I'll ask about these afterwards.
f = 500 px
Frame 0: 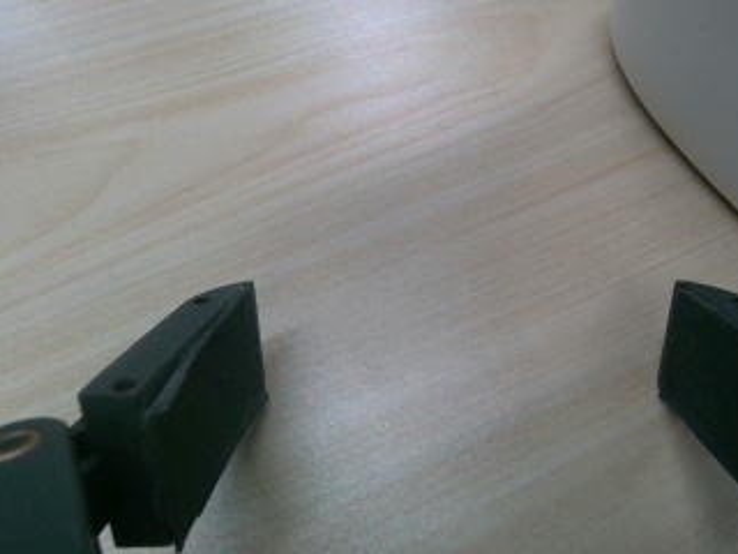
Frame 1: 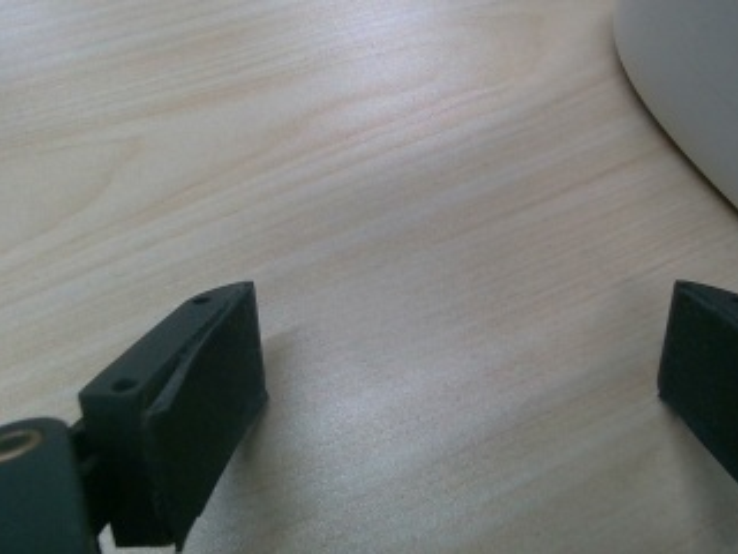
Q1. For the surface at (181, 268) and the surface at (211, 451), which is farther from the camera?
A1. the surface at (181, 268)

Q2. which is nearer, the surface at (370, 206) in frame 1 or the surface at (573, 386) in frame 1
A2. the surface at (573, 386) in frame 1

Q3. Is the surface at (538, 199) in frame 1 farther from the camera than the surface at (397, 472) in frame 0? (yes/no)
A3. yes

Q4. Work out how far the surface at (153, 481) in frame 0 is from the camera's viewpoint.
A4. about 6.2 cm

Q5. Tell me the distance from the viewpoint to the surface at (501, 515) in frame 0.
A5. about 9.4 cm

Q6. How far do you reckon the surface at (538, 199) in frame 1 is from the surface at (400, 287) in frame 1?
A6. about 4.4 cm

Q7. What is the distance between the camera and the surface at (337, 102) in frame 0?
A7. about 14.6 cm

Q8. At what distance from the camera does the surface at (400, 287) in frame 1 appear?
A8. about 11.8 cm

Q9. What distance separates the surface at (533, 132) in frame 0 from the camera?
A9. about 13.6 cm

